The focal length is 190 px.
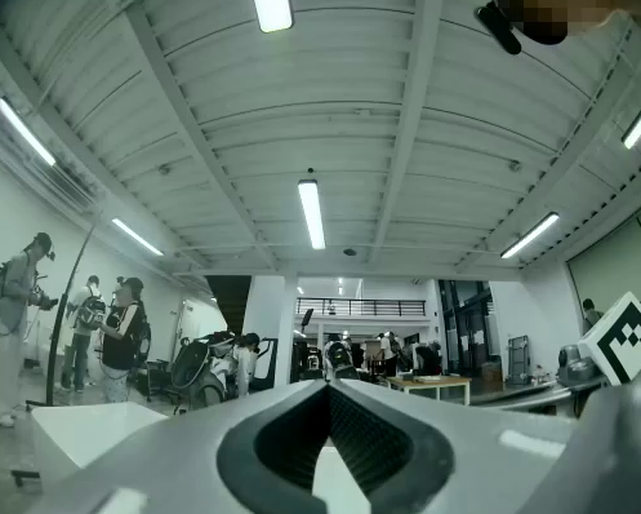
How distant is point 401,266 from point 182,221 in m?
3.911

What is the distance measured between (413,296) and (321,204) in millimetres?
5041

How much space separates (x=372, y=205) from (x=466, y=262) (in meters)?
2.407

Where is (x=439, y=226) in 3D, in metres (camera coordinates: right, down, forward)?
(1.714, -0.476, 2.573)

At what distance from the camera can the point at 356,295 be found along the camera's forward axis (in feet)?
19.833

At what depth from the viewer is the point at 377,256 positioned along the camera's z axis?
3178 millimetres

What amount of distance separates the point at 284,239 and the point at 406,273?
2306 mm

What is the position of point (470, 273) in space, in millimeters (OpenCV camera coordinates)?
(3063, 254, 3384)

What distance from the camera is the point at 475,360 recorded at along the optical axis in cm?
461.5

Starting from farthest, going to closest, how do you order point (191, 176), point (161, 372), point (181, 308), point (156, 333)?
point (181, 308) → point (156, 333) → point (161, 372) → point (191, 176)

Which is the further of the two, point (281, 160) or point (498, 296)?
point (498, 296)

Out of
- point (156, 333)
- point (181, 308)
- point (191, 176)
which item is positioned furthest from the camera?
point (181, 308)

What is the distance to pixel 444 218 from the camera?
7.934ft

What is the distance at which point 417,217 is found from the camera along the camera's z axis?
247.6 centimetres

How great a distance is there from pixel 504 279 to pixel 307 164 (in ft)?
14.960

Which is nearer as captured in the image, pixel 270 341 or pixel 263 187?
pixel 263 187

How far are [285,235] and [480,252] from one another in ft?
10.905

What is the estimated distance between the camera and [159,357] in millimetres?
3500

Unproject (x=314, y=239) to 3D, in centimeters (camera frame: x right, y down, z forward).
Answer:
(-8.5, -23.2, 256.8)

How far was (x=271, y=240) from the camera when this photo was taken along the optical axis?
3.238 metres

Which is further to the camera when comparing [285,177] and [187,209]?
[187,209]

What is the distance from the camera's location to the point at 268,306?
4095 millimetres

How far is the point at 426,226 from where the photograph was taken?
2.620 metres
